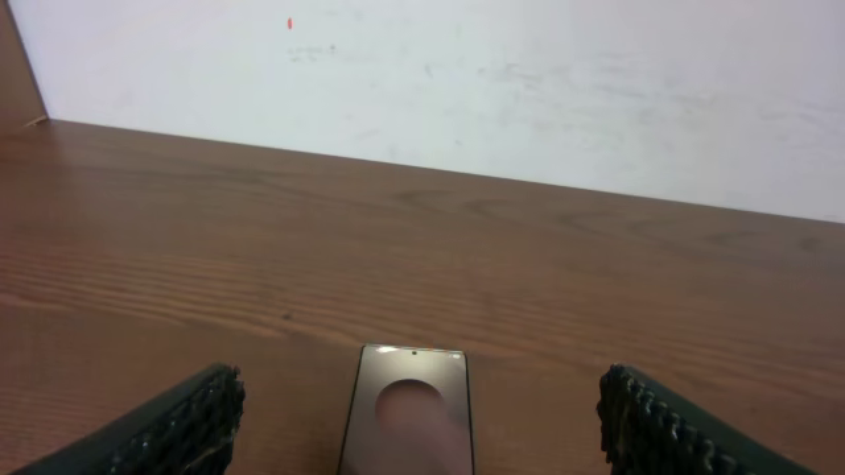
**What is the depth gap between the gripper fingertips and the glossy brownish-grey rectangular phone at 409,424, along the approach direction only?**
11.8 centimeters

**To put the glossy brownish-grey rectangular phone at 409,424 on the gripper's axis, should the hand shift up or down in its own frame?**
down

